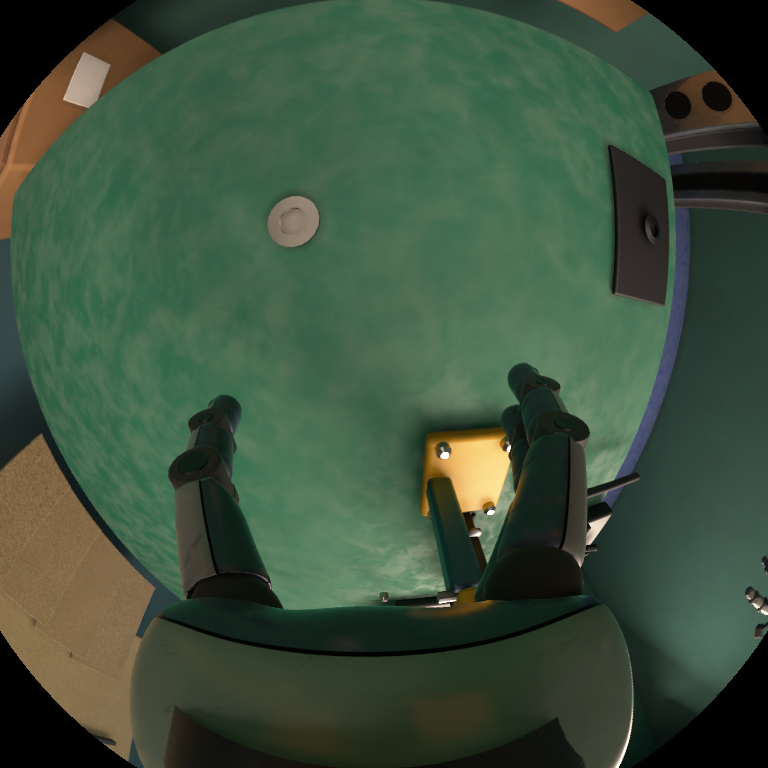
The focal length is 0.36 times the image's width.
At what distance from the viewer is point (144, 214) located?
165 mm

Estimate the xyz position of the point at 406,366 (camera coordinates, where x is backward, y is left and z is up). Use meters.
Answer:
(-0.246, -0.020, 0.016)

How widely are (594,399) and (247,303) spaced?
396 mm

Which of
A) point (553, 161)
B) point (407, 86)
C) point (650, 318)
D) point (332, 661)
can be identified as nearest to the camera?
point (332, 661)

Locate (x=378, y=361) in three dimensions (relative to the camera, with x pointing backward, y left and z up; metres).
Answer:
(-0.243, 0.005, 0.020)

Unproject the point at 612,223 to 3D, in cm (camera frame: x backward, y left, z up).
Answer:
(-18.6, -24.4, 17.2)

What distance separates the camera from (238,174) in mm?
166

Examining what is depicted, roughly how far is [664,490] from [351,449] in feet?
7.319

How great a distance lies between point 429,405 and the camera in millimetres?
263

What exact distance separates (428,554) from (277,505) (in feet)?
0.805

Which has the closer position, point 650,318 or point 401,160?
point 401,160

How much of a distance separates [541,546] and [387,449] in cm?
25.1

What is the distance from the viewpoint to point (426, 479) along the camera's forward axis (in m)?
0.280

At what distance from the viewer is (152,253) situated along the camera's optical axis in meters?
0.185

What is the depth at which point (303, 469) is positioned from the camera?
0.292 metres

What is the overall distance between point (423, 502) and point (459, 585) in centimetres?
13.7

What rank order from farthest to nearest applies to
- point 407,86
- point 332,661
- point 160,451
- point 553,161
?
1. point 160,451
2. point 553,161
3. point 407,86
4. point 332,661

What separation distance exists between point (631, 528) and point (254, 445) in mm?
2570

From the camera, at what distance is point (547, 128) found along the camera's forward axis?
0.487ft

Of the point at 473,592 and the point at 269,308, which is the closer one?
the point at 473,592

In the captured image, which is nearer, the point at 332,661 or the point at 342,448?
the point at 332,661

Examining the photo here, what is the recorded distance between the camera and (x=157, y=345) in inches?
8.82

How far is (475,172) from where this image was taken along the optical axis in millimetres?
176
